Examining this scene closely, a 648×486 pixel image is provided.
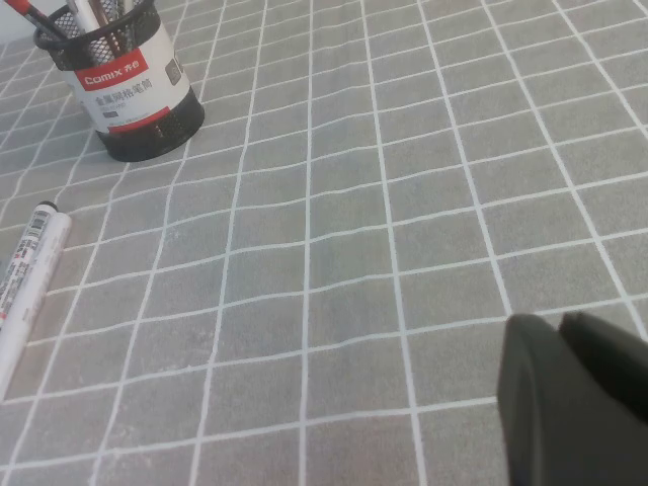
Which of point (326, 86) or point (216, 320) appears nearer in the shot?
point (216, 320)

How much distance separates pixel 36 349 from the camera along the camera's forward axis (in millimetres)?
357

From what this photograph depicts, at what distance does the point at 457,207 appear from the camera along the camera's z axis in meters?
0.34

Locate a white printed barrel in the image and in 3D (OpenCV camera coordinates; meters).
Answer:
(29,262), at (-0.186, 0.008, 0.401)

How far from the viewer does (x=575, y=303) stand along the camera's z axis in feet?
0.90

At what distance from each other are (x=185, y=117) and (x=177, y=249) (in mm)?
136

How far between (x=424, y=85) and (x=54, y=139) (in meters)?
0.33

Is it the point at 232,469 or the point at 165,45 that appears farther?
the point at 165,45

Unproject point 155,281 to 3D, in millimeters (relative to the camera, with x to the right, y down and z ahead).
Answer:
(-97, 19, 370)

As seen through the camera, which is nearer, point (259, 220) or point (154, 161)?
point (259, 220)

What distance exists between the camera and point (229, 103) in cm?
50.5

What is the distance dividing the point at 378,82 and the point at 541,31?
0.12 metres

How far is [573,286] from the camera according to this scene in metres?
0.28

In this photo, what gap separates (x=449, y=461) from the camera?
0.789ft

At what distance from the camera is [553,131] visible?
0.36 m

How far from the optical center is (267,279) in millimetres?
343

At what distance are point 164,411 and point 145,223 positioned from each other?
15.9cm

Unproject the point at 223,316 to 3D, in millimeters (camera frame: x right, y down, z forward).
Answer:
(-50, 36, 333)
